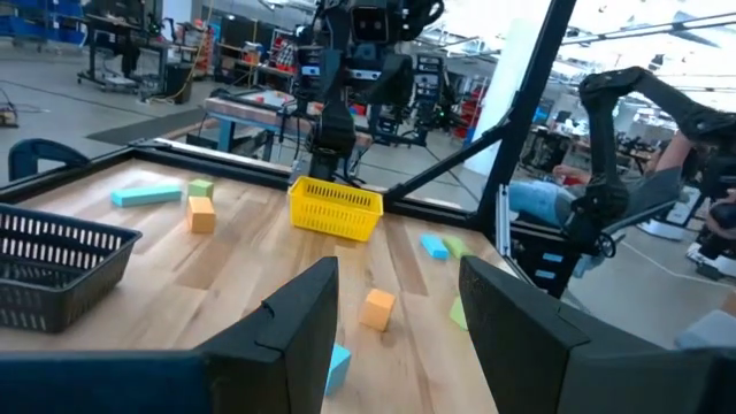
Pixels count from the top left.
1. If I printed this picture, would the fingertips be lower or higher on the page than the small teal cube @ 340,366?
Higher.
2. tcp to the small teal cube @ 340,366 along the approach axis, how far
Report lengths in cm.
15.0 centimetres.
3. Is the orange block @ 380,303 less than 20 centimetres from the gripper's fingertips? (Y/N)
N.
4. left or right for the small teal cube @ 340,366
Left.
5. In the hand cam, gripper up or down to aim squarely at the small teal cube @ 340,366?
Down.
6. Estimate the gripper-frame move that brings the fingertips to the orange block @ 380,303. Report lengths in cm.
Left by 0.1 centimetres, down by 17.6 centimetres, forward by 24.8 centimetres.
